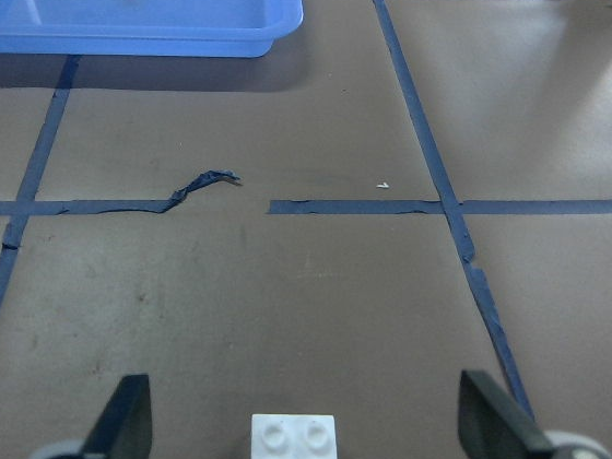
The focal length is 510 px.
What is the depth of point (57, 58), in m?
0.361
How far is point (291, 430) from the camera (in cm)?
18.9
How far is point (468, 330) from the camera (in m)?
0.243
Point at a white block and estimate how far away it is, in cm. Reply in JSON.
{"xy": [282, 439], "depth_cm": 18.6}
